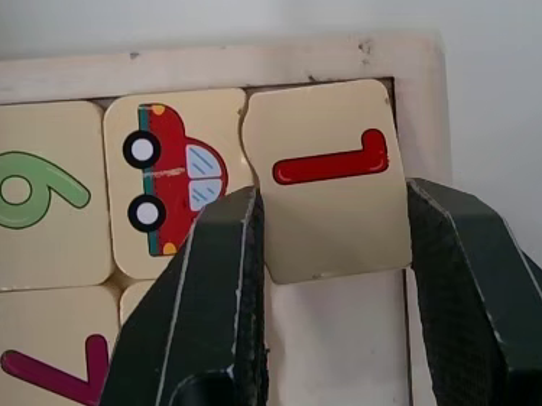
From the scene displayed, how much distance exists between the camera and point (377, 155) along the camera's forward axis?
10.8cm

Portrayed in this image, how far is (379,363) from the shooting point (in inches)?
4.64

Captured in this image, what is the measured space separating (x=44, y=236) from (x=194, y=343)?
0.060 metres

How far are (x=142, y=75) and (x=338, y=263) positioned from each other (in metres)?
0.053

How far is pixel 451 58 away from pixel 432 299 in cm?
5.1

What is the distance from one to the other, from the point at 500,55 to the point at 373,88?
0.092 feet

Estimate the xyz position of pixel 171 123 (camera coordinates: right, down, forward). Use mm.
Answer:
(-19, -15, 109)

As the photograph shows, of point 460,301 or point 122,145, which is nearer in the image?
point 460,301

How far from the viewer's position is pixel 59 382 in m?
0.115

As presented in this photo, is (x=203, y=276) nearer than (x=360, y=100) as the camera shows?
Yes

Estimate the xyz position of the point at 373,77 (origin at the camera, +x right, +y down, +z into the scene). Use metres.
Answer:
(0.020, -0.025, 0.112)

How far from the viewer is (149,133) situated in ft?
0.359

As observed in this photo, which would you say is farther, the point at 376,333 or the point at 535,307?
the point at 376,333

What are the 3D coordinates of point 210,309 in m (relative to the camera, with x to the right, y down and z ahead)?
(-0.007, 0.013, 0.069)

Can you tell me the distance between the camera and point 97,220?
0.112m

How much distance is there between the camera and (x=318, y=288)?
11.4 cm

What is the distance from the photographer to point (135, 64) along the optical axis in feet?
0.365

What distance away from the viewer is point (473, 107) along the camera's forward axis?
0.114 meters

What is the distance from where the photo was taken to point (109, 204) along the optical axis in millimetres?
112

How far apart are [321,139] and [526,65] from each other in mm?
46

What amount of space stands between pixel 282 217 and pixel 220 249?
0.032 metres
